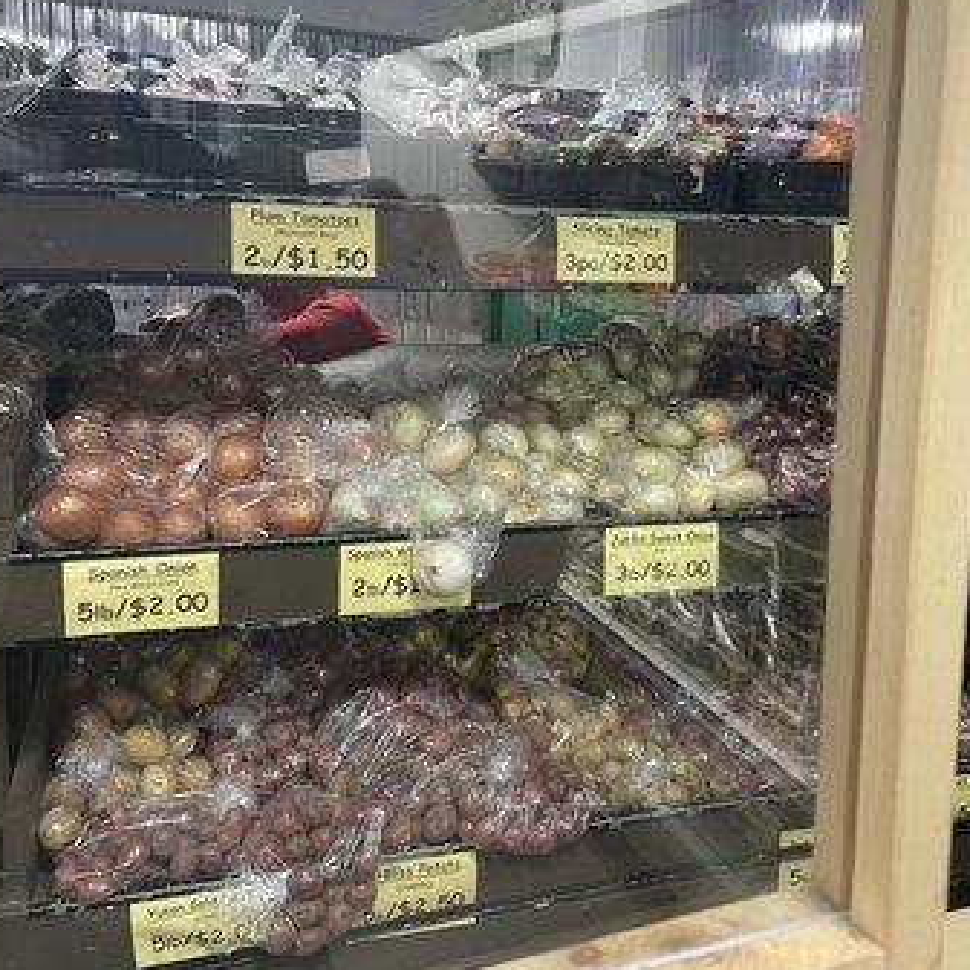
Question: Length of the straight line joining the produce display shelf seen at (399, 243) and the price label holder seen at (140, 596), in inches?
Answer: About 22.6 in.

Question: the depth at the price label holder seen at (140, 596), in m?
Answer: About 2.211 m.

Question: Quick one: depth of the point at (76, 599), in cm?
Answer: About 216.8 cm.

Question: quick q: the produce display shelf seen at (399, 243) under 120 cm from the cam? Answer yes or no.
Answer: No.

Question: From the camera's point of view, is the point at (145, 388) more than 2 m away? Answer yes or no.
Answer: Yes.

